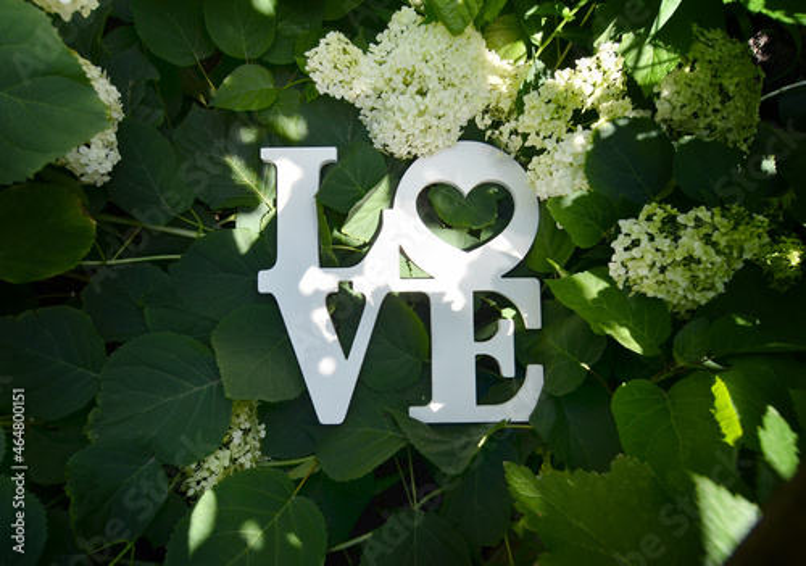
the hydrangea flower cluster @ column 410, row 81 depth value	73.2 cm
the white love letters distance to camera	73.2 cm
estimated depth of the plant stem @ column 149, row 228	77.1 cm
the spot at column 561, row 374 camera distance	71.0 cm
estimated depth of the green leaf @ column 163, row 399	71.6 cm
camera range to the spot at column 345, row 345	73.6 cm
